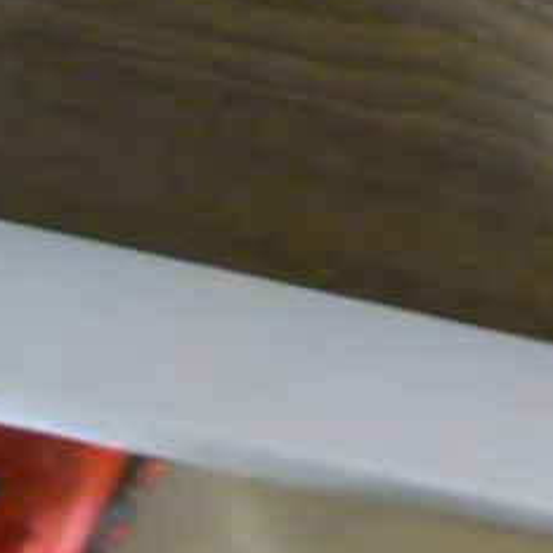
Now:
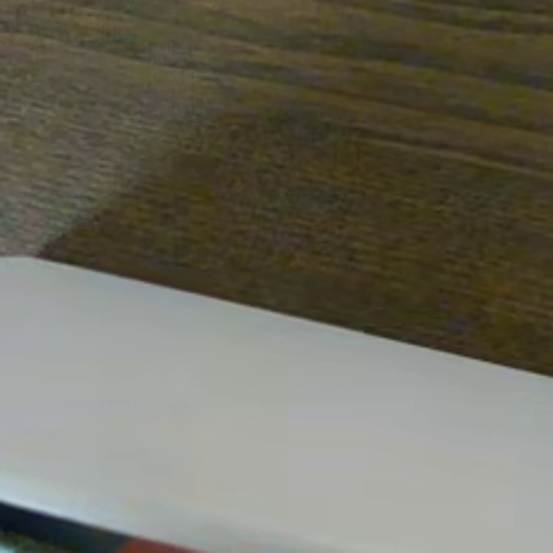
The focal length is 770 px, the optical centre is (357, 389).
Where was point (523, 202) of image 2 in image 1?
[262, 118]
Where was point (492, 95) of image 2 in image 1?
[228, 14]
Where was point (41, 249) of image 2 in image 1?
out of view
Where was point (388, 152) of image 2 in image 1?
[131, 68]
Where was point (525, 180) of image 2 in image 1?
[264, 98]
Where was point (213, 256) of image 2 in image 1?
out of view
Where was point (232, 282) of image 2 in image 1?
out of view
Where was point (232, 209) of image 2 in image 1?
out of view
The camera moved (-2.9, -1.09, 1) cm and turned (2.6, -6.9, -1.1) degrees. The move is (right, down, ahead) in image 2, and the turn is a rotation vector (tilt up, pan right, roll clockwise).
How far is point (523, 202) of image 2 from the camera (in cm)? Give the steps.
Same point in image 1: (262, 118)
Lens distortion: small
With the camera's turn undone = (262, 118) rotated by (-2.6, 6.9, 1.1) degrees = (361, 158)
Disparity in x = 361 - 523 = -162 px
Pixels from centre = 361 - 357 = 4 px
Depth = (focal length * move right - pixels from centre * move ahead) / disparity = (770 * (-2.9) - 4 * 1) / (-162) = (-2233 - 4) / (-162) = -2237 / (-162) = 13.8 cm
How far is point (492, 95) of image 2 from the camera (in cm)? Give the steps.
Same point in image 1: (228, 14)
Lens distortion: small
With the camera's turn undone = (228, 14) rotated by (-2.6, 6.9, 1.1) degrees = (330, 59)
Disparity in x = 330 - 492 = -162 px
Pixels from centre = 330 - 357 = -27 px
Depth = (focal length * move right - pixels from centre * move ahead) / disparity = (770 * (-2.9) - (-27) * 1) / (-162) = (-2233 - (-27)) / (-162) = -2206 / (-162) = 13.6 cm
